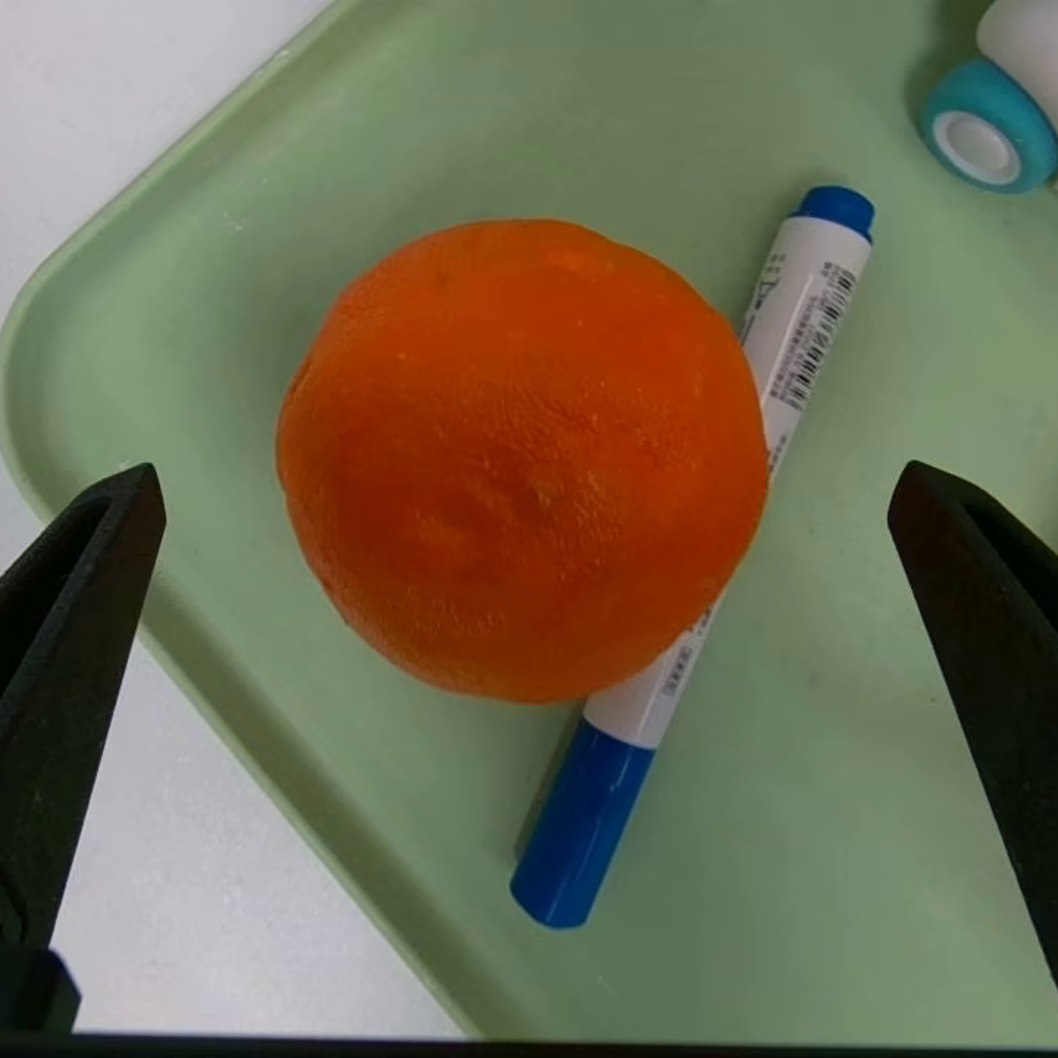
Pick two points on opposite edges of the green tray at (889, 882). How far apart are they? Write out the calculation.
Actual size ≈ 18.3 cm
Opposite edges: (350, 894), (960, 181)
Size in the image = √((960 - 350)² + (894 - 181)²) = 938 px
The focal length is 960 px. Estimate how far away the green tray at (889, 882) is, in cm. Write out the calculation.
Depth = focal length · actual size / size in the image = 960 · 18.3 / 938 = 18.7 cm
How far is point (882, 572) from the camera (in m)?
0.19
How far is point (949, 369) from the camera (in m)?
0.18
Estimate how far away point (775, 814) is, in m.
0.19
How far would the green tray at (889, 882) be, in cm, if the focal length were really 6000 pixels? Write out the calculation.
Depth = focal length · actual size / size in the image = 6000 · 18.3 / 938 = 117.1 cm
